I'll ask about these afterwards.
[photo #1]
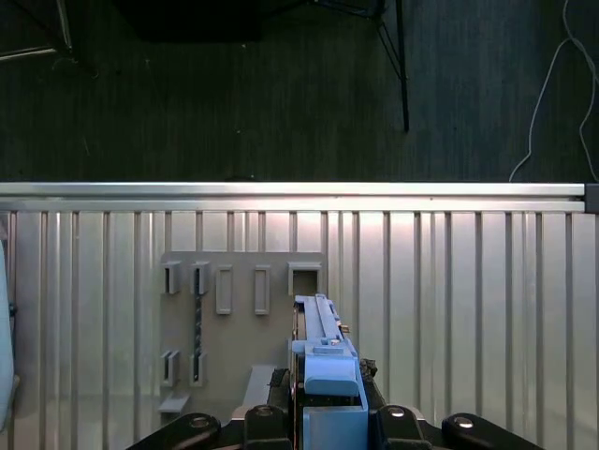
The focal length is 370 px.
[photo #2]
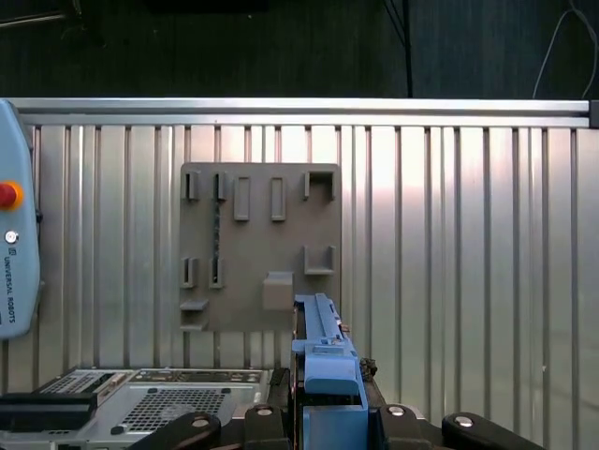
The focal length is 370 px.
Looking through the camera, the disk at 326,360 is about 13.0 centimetres away.
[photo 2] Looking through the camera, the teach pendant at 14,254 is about 43.9 centimetres away.
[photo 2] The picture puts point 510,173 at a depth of 49.0 centimetres.
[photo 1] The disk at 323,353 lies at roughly 13.8 centimetres from the camera.
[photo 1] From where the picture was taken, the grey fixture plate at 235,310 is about 45.7 centimetres away.
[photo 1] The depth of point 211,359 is 45.7 centimetres.
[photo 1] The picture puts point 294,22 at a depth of 130.6 centimetres.
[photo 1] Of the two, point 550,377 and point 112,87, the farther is point 112,87.
